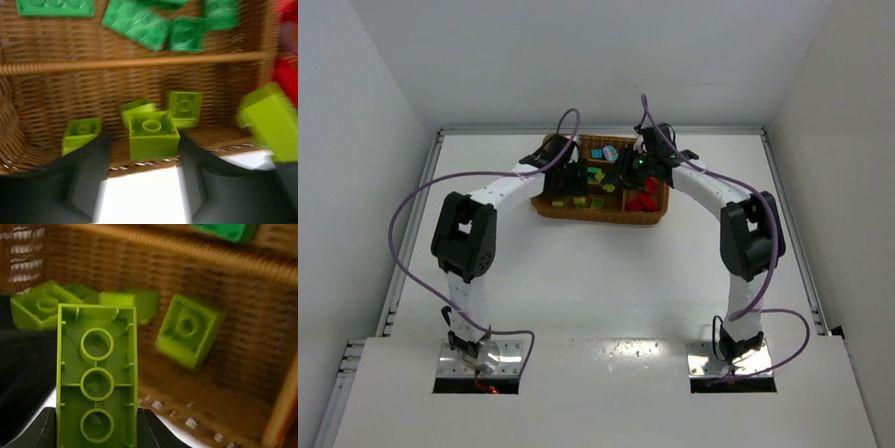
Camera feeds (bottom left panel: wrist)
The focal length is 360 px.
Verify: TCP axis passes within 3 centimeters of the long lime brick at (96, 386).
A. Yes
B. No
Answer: A. Yes
